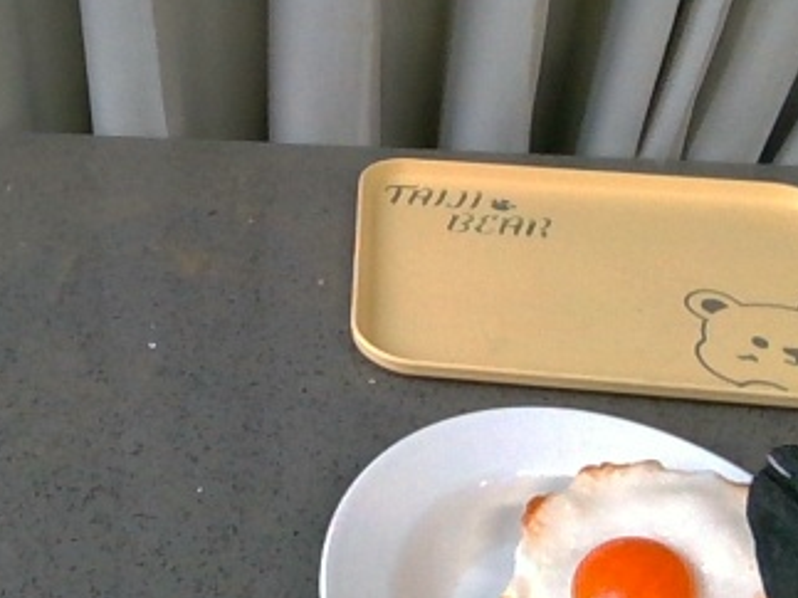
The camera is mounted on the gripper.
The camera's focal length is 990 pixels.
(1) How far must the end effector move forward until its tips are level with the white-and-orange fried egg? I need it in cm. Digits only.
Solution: 15
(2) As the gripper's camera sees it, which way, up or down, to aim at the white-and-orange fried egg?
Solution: down
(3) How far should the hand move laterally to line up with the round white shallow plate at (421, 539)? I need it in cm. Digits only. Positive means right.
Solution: +6
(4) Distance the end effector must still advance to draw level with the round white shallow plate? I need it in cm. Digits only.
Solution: 20
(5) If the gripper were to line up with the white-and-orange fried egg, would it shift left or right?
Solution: right
